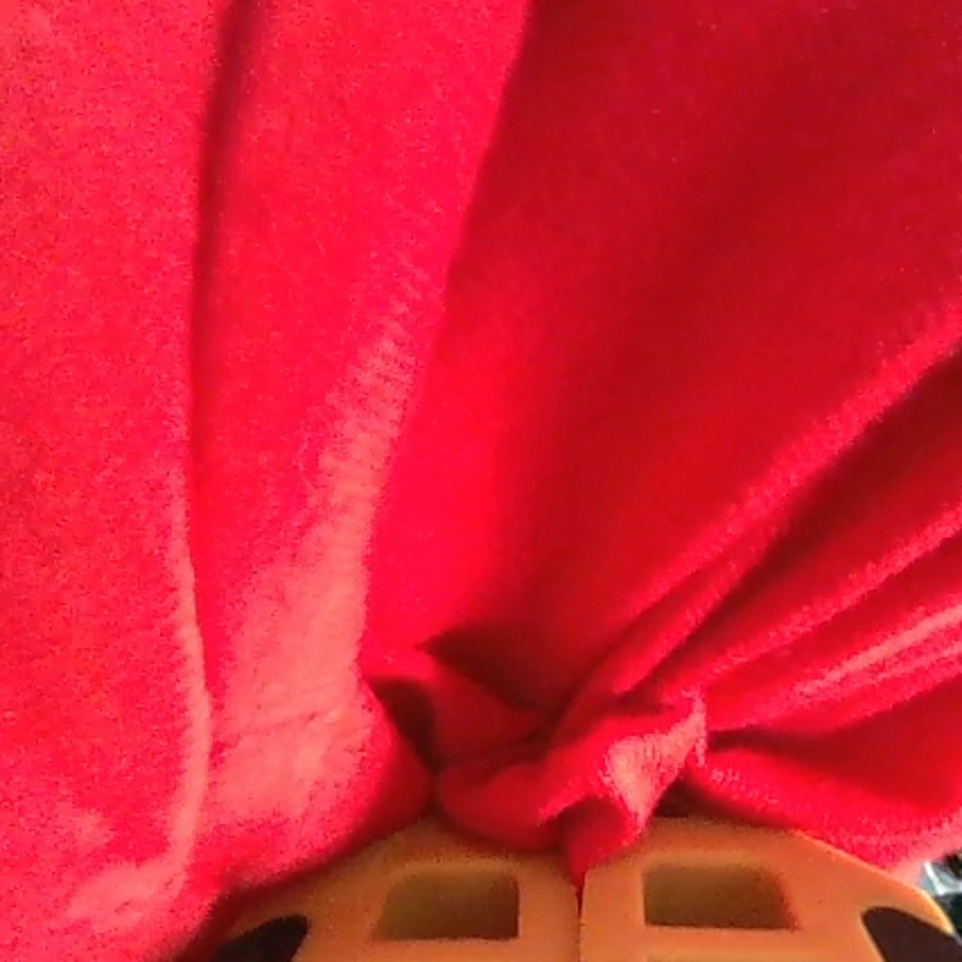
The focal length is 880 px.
- how far to the red fabric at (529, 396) from the fingertips
In inches, please.
= 2.0
